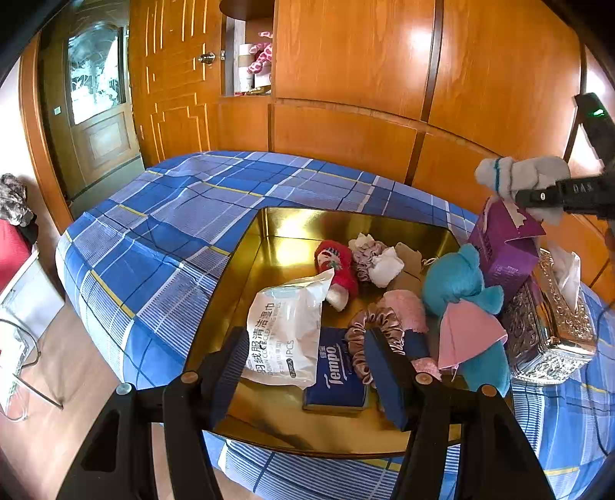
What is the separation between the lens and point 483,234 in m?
0.23

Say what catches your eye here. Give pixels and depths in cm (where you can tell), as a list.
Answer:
- purple tissue box (504, 246): 17.8 cm
- bed (162, 231): 34.2 cm
- pink scrunchie (361, 339)
- blue Tempo tissue pack (334, 381): 17.1 cm
- gold tray (269, 231): 33.7 cm
- ornate silver tissue holder (550, 331)

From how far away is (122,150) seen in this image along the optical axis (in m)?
2.22

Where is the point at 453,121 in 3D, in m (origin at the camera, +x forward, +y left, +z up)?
(0.363, -0.321, 0.319)

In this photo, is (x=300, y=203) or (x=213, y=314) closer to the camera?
(x=213, y=314)

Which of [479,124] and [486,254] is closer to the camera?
[486,254]

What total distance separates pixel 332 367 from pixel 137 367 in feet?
0.71

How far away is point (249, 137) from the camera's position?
61.9cm

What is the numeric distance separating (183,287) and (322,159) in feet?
1.58

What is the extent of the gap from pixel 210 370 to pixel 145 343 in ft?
0.66

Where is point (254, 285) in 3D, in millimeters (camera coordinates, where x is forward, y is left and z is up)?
(280, 62, -20)

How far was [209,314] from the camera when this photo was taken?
0.639 feet

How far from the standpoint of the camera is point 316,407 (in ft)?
0.54

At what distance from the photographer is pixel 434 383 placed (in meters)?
0.07

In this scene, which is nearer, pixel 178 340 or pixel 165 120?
pixel 178 340

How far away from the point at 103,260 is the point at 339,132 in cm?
57.3

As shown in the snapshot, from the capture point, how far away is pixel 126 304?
0.24 metres

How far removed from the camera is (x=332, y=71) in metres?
0.40
